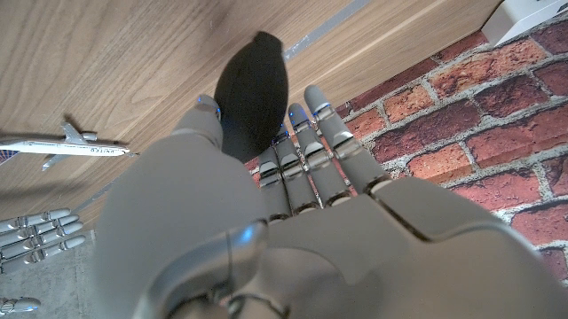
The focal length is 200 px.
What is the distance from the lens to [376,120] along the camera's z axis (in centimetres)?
44.1

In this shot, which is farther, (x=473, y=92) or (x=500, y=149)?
(x=473, y=92)

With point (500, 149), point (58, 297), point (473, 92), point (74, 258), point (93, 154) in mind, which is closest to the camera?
point (93, 154)

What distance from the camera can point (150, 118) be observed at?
30.4cm

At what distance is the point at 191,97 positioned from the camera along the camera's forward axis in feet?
0.951

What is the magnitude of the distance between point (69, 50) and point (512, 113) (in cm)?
60.5

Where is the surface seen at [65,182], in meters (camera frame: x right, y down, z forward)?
(-0.423, 0.033, 0.389)

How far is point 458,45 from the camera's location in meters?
0.409

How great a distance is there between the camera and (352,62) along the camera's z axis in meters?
0.354

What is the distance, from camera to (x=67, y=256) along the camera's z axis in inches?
27.61

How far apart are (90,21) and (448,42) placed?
57.0 cm

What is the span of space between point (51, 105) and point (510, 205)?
63.7 centimetres

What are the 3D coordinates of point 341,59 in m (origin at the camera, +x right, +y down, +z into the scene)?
(0.105, -0.164, 0.335)

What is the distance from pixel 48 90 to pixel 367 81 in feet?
1.658

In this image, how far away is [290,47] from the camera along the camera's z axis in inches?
10.64

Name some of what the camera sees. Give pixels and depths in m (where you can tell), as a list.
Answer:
- plane (65, 144): 0.267 m
- dark bulb (251, 94)

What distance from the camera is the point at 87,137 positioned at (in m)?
0.282

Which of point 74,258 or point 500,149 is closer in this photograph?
point 500,149
